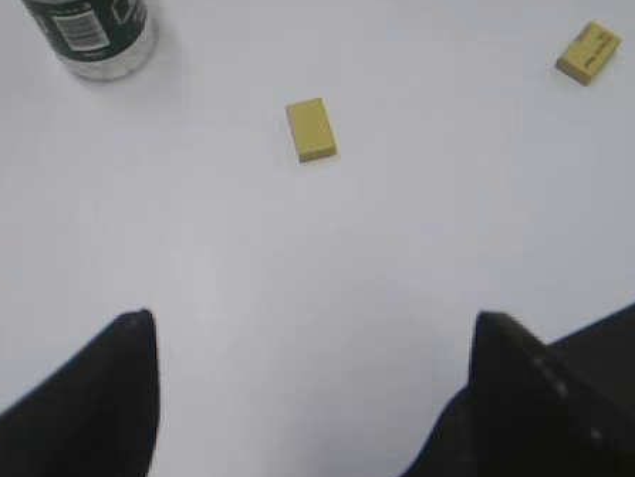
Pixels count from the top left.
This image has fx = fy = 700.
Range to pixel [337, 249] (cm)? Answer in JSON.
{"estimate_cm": 37.1}
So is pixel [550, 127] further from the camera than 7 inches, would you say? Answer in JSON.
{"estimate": true}
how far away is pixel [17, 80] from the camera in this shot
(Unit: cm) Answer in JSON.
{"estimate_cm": 40.9}
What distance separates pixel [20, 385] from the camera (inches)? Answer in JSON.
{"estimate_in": 13.8}
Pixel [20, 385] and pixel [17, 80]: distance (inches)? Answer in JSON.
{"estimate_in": 7.1}
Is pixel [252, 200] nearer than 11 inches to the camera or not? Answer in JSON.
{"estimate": false}
